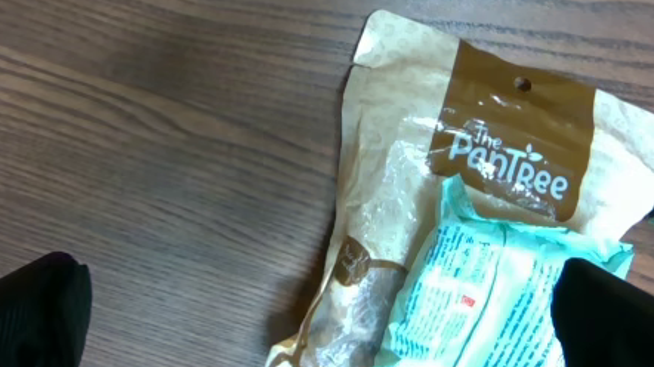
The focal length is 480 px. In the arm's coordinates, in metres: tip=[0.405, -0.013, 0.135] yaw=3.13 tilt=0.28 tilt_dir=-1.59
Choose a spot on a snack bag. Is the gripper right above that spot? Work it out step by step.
Snack bag: pixel (552, 148)
Going straight down, the gripper lands at: (310, 132)
Gap right in the image ≈ 0.106 m
Gap up in the image ≈ -0.001 m
Image right, in the arm's axes = (cos(yaw), sin(yaw)) = (cos(3.13), sin(3.13)) = (-1.000, 0.012)
Image up, in the arm's axes = (-sin(yaw), cos(yaw)) = (-0.012, -1.000)
Move = gap right × image right + gap up × image up = 0.106 × (-1.000, 0.012) + (-0.001) × (-0.012, -1.000) = (-0.106, 0.002) m
New position = tip + move = (0.405, -0.013) + (-0.106, 0.002) = (0.299, -0.011) m
Distance to move = √((-0.106)² + 0.002²) = 0.106 m
Lined up (within 0.02 m)? 0.106 ≥ 0.02, so no
